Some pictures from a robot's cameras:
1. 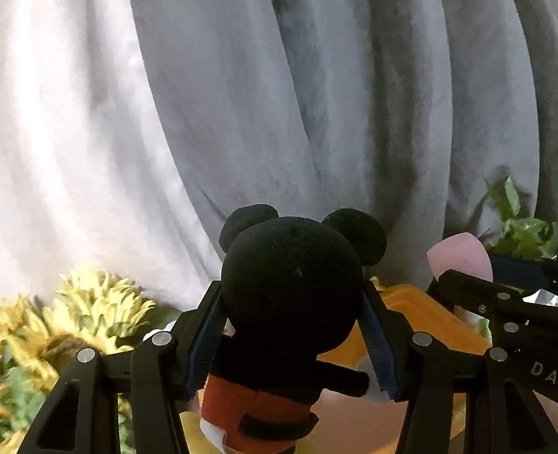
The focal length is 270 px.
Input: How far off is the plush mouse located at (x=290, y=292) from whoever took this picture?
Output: 10 cm
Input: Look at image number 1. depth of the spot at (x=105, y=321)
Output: 19 cm
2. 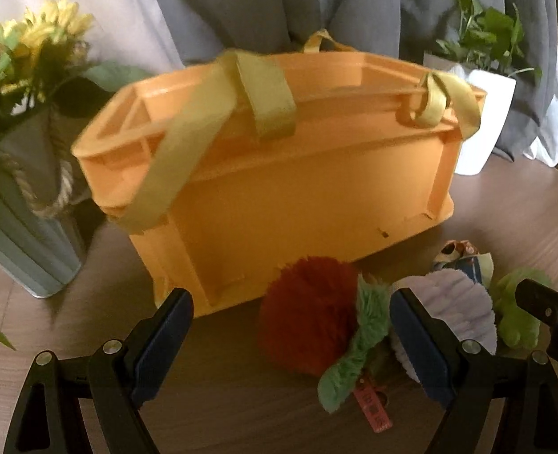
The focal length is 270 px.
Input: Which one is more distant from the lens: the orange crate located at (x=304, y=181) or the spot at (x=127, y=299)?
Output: the spot at (x=127, y=299)
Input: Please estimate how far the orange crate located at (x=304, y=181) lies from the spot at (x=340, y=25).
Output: 27 cm
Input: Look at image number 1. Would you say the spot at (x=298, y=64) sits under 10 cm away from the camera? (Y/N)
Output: N
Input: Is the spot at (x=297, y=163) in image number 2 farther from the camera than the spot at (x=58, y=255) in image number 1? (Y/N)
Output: N
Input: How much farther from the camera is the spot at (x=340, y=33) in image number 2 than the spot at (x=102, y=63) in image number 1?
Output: 9 cm
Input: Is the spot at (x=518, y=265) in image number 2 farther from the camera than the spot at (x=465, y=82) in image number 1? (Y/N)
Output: N
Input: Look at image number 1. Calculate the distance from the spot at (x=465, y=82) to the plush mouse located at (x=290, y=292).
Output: 39 cm
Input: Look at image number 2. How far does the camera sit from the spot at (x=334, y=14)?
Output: 28 cm
